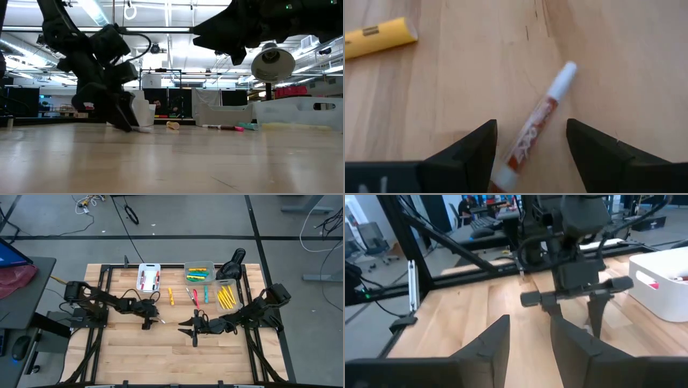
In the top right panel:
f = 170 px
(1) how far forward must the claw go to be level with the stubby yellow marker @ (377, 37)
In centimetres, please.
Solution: Approximately 4.1 centimetres.
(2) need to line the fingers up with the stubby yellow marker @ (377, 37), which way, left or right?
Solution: Left, judging by the image.
